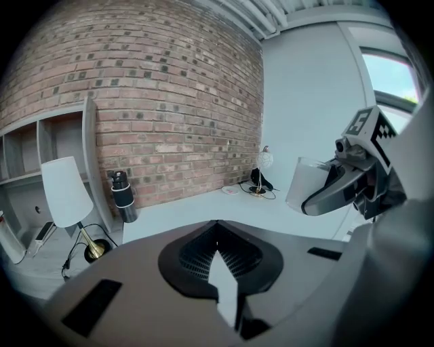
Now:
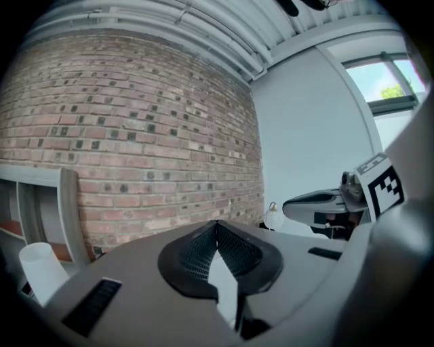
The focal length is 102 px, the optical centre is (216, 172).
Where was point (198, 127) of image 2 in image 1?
[205, 72]
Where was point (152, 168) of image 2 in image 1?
[164, 100]
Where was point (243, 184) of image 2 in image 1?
[242, 130]
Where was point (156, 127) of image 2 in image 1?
[169, 68]
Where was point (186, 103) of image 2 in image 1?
[195, 50]
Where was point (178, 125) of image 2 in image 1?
[187, 67]
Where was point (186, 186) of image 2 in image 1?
[191, 119]
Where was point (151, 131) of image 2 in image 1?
[164, 71]
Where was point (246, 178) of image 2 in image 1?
[245, 126]
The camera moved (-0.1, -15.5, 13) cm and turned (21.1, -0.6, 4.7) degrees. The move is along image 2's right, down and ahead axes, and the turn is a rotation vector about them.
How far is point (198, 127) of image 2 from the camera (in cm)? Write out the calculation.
In image 1: (205, 72)
Lens distortion: too large to triangulate
Depth ≈ 59.6 cm
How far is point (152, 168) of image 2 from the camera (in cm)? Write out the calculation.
In image 1: (164, 100)
Lens distortion: too large to triangulate
Depth ≈ 42.8 cm
